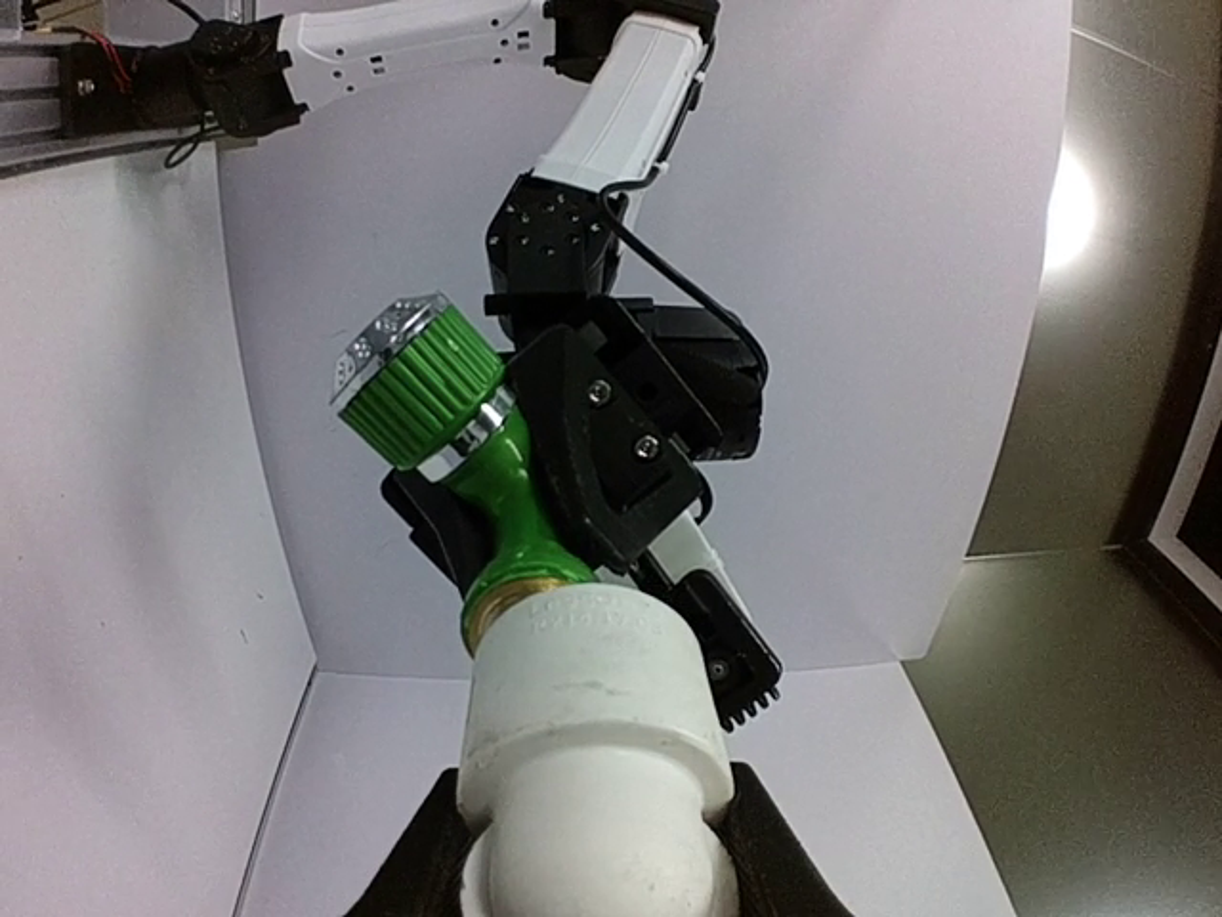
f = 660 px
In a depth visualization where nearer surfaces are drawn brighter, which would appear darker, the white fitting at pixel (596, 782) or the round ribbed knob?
The round ribbed knob.
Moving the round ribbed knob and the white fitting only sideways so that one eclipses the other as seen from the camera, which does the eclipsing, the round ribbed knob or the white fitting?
The white fitting.
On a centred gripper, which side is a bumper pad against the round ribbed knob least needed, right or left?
Right.
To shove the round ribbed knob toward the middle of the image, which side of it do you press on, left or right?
Left.
